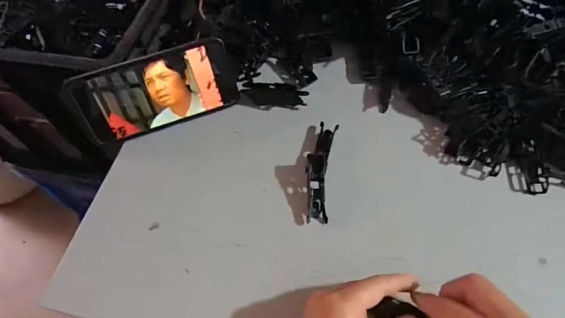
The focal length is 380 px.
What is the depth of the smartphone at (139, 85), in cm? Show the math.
Edge pixels: (74, 114), (232, 67)
Real span across the view ~ 17.9 cm
Span in pixels = sqrt((232 - 74)**2 + (114 - 67)**2) = 165 px
Depth = focal length * real span / span in pixels = 380 * 17.9 / 165 = 41.2 cm
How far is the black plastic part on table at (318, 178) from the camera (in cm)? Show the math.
Edge pixels: (321, 121), (309, 223)
Real span across the view ~ 10.3 cm
Span in pixels = sqrt((321 - 309)**2 + (223 - 121)**2) = 103 px
Depth = focal length * real span / span in pixels = 380 * 10.3 / 103 = 38.0 cm
